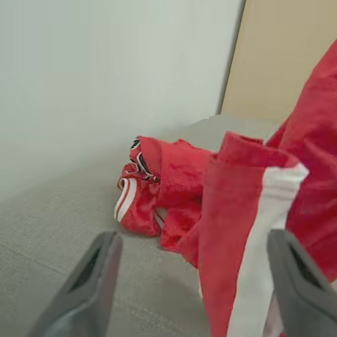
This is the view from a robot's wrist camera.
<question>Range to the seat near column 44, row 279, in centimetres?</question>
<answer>44.2 cm.</answer>
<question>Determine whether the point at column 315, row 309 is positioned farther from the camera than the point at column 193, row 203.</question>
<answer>No.</answer>
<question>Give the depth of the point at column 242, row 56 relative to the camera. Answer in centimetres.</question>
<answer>163.6 cm.</answer>
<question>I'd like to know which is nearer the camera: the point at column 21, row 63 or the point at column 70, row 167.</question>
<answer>The point at column 21, row 63.</answer>
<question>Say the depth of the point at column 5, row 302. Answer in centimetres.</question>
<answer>45.3 cm.</answer>
